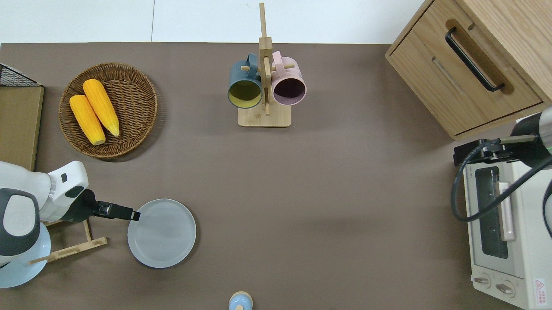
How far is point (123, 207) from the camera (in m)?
0.670
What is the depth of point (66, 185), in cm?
57.3
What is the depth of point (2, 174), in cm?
49.6
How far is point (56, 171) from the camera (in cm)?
59.6
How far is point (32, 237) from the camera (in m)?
0.489
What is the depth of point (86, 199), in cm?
63.0
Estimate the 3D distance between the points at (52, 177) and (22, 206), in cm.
10.4
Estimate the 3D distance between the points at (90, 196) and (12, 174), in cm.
15.2
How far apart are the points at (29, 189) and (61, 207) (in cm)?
6.6
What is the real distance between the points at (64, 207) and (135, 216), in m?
0.161
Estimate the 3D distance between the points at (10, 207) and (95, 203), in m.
0.178
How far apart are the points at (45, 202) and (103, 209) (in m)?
0.118
